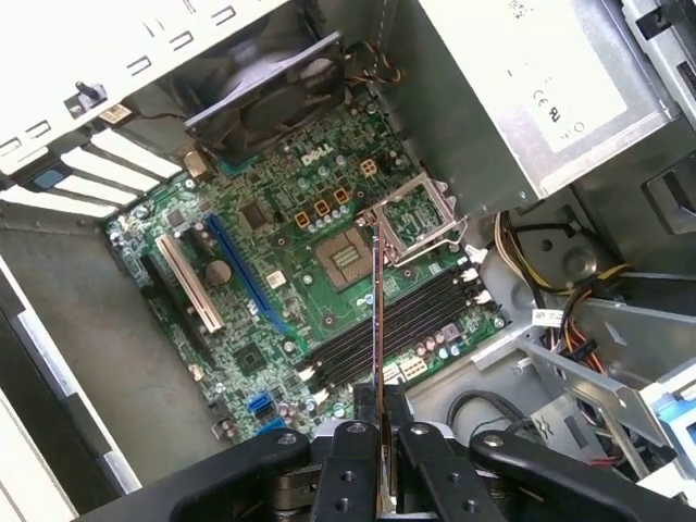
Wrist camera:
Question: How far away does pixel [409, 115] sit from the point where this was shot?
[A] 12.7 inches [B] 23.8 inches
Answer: A

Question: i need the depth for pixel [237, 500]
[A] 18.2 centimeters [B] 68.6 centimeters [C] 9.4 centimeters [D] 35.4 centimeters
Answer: C

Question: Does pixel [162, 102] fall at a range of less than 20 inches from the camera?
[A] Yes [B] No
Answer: A

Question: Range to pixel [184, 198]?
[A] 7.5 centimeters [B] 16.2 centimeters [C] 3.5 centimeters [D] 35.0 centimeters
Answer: D

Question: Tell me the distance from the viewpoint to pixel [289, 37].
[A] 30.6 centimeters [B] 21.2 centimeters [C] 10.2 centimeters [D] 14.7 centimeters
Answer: B

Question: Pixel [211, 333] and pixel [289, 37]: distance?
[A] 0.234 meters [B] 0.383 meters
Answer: A

